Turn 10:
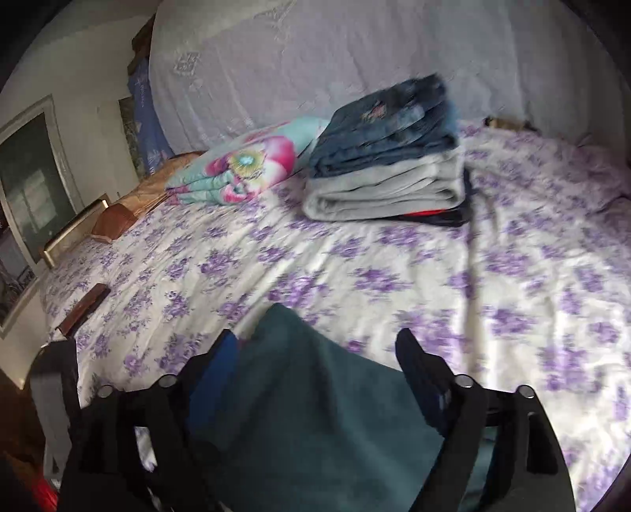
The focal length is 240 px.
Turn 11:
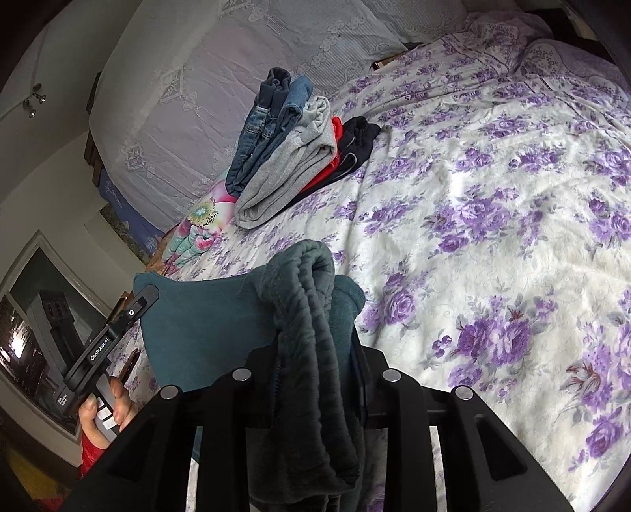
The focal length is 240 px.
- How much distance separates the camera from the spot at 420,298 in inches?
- 5.4 inches
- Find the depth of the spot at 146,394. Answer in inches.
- 11.8 inches
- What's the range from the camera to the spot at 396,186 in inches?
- 9.5 inches
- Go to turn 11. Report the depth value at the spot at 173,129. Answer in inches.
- 30.2 inches
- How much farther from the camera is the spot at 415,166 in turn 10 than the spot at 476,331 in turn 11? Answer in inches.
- 7.1 inches
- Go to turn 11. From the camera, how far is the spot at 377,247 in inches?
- 7.7 inches
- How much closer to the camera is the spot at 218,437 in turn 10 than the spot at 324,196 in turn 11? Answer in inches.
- 8.0 inches
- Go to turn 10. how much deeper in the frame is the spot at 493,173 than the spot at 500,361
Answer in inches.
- 9.4 inches
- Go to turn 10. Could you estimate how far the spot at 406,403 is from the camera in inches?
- 5.9 inches
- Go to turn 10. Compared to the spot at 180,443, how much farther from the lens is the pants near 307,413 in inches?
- 4.5 inches
